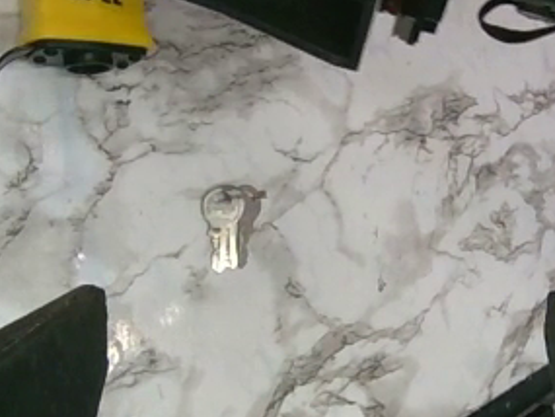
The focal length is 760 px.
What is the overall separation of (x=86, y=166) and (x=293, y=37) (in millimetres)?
118

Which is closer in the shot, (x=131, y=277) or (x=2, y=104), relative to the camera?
(x=2, y=104)

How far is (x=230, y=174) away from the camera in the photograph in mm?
379

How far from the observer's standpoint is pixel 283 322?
1.312 ft

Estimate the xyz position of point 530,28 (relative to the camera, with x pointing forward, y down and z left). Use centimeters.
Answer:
(55.8, -13.6, -19.1)

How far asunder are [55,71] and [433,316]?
27.7cm

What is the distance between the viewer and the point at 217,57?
1.228ft

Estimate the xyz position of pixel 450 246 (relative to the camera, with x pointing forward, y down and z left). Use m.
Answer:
(0.494, 0.025, -0.114)

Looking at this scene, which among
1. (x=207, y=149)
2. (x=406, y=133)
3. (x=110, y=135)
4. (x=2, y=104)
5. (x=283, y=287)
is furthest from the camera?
(x=406, y=133)

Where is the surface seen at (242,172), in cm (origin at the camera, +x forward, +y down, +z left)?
(38.4, -1.8, 1.7)

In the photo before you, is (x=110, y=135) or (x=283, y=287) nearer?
(x=110, y=135)

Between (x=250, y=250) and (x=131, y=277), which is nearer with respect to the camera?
(x=131, y=277)

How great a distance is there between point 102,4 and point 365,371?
9.83 inches

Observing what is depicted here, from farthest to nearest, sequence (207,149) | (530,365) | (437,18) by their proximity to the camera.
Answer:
1. (530,365)
2. (207,149)
3. (437,18)

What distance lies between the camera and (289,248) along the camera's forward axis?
40.2cm

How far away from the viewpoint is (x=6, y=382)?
0.110m

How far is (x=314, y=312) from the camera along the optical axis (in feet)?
1.360

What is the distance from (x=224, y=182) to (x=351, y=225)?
0.091 m

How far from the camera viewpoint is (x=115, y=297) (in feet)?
1.111

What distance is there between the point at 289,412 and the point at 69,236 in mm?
152

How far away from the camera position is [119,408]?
33.9 centimetres

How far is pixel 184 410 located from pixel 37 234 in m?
0.107

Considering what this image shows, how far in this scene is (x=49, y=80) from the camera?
320mm
